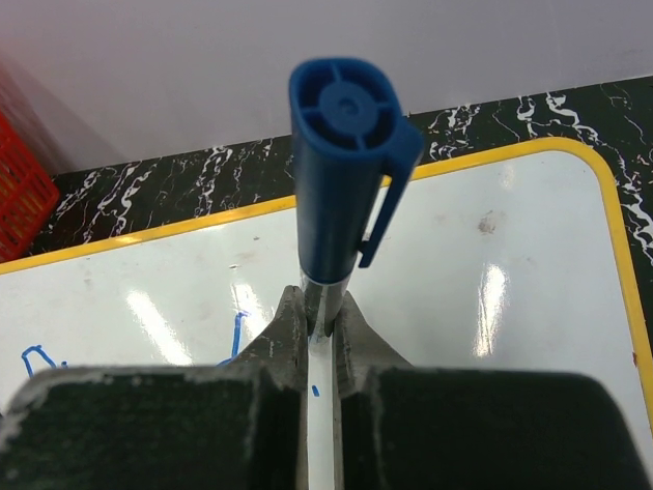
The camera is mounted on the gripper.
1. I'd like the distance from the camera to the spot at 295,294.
~13.7 cm
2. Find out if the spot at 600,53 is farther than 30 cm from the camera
yes
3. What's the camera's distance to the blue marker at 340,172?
~5.0 cm
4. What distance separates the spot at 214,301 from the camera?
~20.0 cm
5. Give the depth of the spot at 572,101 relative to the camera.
~50.2 cm
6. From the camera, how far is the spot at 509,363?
~17.5 cm
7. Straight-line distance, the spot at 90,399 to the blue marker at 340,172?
~3.5 cm
